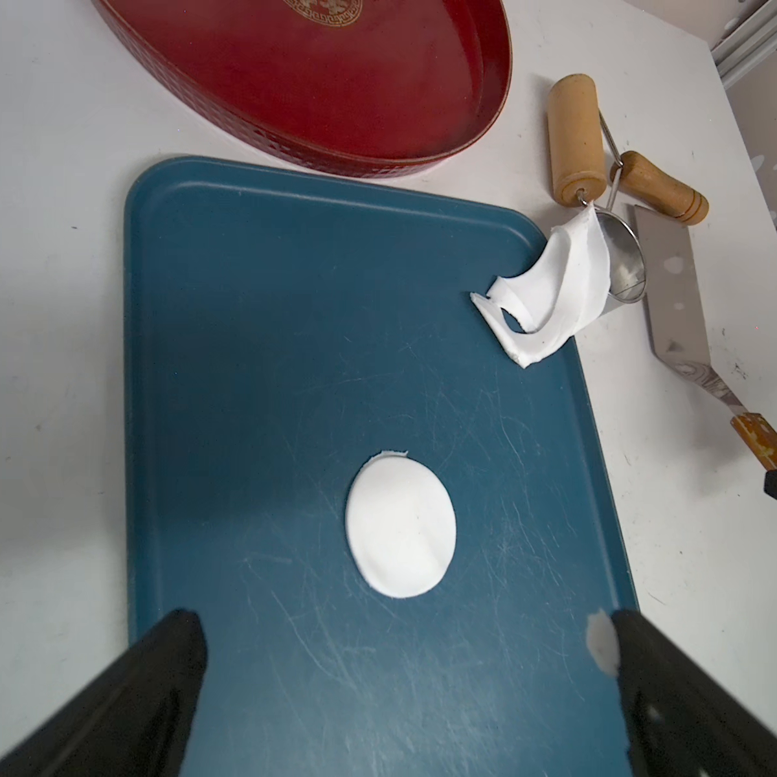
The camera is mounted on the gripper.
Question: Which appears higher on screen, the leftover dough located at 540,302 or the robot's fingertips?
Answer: The leftover dough located at 540,302 is higher in the 2D image.

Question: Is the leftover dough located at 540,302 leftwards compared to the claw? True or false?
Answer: False.

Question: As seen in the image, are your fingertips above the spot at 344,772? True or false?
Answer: True.

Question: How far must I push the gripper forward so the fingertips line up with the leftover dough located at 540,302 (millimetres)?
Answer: It's 233 millimetres.

